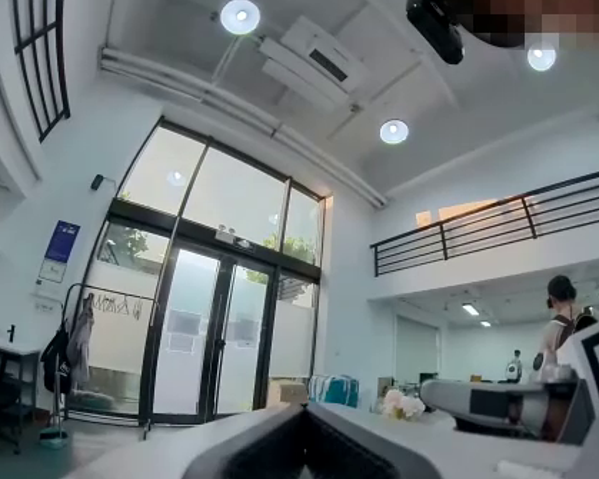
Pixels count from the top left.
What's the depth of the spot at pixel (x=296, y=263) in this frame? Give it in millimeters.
Around 3625 millimeters.
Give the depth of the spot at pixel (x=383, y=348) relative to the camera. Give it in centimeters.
About 387.9 centimeters.
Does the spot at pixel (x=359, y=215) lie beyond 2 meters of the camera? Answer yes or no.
yes
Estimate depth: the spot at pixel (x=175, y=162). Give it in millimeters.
It's about 3038 millimeters away.
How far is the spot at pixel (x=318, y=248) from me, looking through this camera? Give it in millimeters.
4132 millimeters.
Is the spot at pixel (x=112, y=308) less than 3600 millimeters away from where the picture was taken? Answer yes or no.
yes
